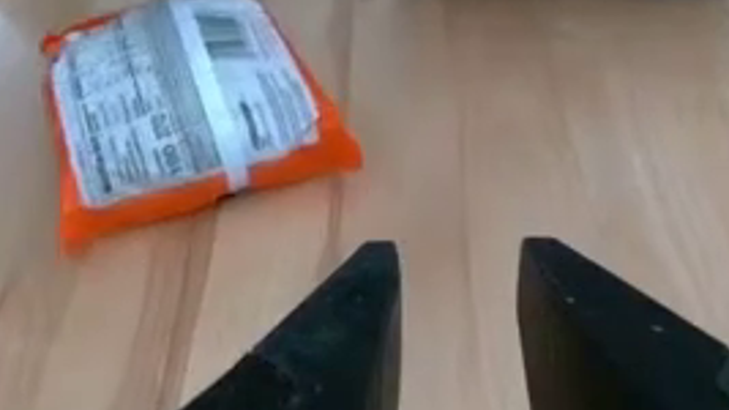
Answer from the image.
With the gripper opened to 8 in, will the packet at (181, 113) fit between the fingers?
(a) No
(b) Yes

b

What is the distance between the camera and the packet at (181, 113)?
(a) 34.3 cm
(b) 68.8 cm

a

